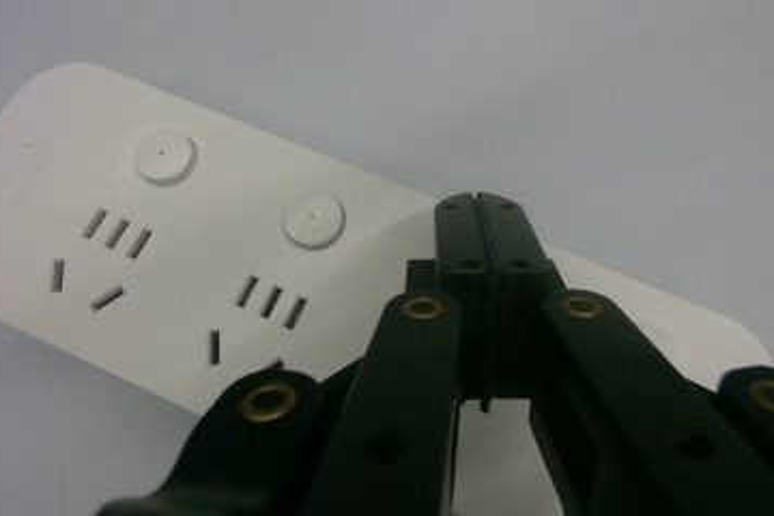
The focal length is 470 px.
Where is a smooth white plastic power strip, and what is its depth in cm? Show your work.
Pixel: (198, 252)
Opposite edges: (135, 380), (238, 123)
Size in pixels = sqrt((238 - 135)**2 + (380 - 123)**2) = 277 px
True size ~ 6.8 cm
Depth = focal length * true size / size in pixels = 470 * 6.8 / 277 = 11.5 cm
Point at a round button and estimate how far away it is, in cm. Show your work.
Pixel: (166, 151)
Opposite edges: (134, 158), (194, 158)
Size in pixels = 194 - 134 = 60 px
True size ~ 1.5 cm
Depth = focal length * true size / size in pixels = 470 * 1.5 / 60 = 11.8 cm
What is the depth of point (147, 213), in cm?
11.5
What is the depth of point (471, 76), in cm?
16.8
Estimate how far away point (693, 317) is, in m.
0.113
